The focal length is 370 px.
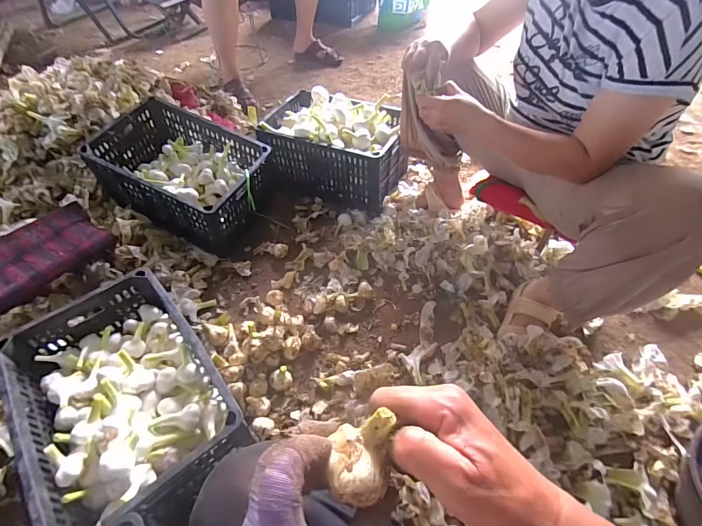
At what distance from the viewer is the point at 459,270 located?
1000 millimetres

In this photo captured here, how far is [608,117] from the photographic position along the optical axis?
648 mm

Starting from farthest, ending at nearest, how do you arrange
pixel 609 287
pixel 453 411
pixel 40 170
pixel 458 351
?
pixel 40 170
pixel 458 351
pixel 609 287
pixel 453 411

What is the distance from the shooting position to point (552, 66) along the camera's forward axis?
0.72 m

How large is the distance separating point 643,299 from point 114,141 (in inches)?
53.51

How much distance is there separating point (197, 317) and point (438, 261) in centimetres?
66.3

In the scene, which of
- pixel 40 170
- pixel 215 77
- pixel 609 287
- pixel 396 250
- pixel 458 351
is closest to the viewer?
pixel 609 287

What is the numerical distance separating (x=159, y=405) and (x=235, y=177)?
0.67 metres

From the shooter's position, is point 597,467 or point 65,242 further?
point 65,242

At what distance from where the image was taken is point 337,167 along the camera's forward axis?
44.56 inches

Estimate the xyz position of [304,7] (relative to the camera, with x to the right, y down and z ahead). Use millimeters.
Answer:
(-235, -1303, 1878)

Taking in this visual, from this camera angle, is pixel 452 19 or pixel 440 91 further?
pixel 452 19

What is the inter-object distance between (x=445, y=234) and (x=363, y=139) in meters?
0.38

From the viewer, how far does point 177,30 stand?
7.309 feet

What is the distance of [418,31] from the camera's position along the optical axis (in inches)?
88.53

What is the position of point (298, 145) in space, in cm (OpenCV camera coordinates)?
(-16.1, -36.2, 113.2)

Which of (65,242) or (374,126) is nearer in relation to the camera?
(65,242)

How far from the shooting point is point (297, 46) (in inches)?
77.84

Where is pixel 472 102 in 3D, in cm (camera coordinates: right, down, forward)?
(22.4, -29.5, 67.9)

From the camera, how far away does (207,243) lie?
3.618 ft

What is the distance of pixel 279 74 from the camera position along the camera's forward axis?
1.92 meters

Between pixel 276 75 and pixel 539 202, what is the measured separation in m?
1.55

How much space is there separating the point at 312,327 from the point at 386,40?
2.07m
